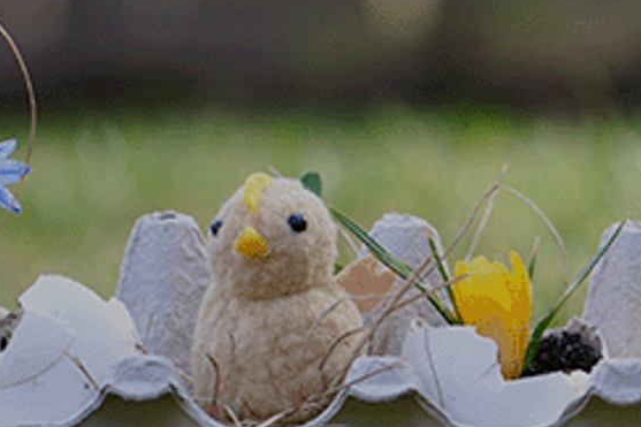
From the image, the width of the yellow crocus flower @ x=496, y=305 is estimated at 1.5 centimetres.
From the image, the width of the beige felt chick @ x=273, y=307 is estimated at 3.1 centimetres.
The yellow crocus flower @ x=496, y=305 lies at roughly 41.7 centimetres from the camera.
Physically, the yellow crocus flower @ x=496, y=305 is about 2.5 centimetres in length.
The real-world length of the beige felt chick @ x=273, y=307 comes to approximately 4.7 centimetres.
